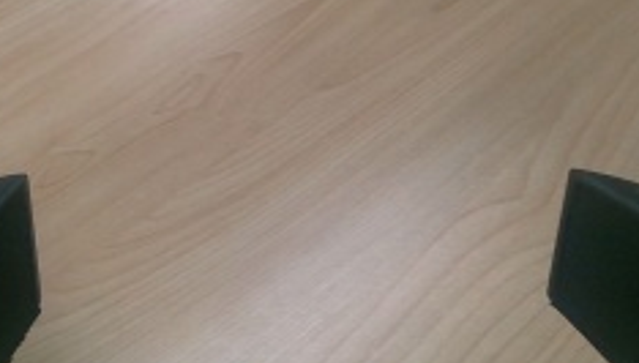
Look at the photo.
Can you tell if the surface at (x=522, y=75) is more than 70 cm away from the camera? (yes/no)
No.
Find the real distance, not the image one, between the surface at (x=544, y=279) and the surface at (x=492, y=206). Answer in a sentence.
From the surface at (x=544, y=279) to the surface at (x=492, y=206) it is 3.9 cm.
How far would I have to move to get from the surface at (x=238, y=176) to the surface at (x=522, y=75) in a straight line? Answer in a sentence.
distance from the surface at (x=238, y=176) to the surface at (x=522, y=75) is roughly 16.6 cm
Between the surface at (x=238, y=176) and the surface at (x=359, y=9), what's closest to the camera? Answer in a sentence.
When the surface at (x=238, y=176) and the surface at (x=359, y=9) are compared by distance to the camera, the closer is the surface at (x=238, y=176).
How far off is the surface at (x=50, y=293) from whoever took this picture? Tell me briefly.
The scene depth at the surface at (x=50, y=293) is 24.7 cm.
What's the distance to the surface at (x=91, y=77) from the camera position? Answer in a sentence.
The surface at (x=91, y=77) has a depth from the camera of 31.0 cm.
Depth estimate for the surface at (x=544, y=279), please. Answer in a sentence.
The image puts the surface at (x=544, y=279) at a depth of 27.5 cm.
